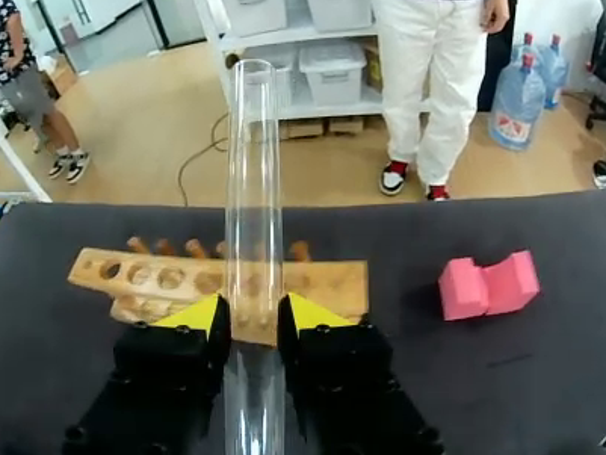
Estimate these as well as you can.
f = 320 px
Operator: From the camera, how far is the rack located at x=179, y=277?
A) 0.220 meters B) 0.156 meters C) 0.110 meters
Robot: A
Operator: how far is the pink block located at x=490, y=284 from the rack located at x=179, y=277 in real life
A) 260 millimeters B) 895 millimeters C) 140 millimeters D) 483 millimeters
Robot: A
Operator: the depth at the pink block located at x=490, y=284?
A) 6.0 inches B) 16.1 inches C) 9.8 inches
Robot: C
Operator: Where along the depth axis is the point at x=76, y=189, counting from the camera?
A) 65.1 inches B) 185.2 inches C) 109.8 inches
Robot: A
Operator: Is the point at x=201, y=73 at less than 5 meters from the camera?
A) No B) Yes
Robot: B
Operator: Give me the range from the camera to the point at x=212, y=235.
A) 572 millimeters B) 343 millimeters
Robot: B
